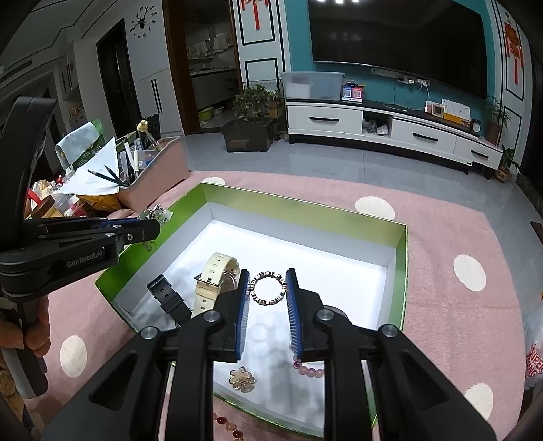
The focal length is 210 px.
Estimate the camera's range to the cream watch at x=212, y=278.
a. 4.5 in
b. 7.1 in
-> b
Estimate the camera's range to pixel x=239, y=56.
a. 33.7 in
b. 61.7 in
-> b
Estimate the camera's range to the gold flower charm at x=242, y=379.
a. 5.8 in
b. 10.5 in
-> a
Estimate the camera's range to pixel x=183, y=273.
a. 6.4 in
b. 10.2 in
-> b
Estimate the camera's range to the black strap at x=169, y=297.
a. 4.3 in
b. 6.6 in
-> b
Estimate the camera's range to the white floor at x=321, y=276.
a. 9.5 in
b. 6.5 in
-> a
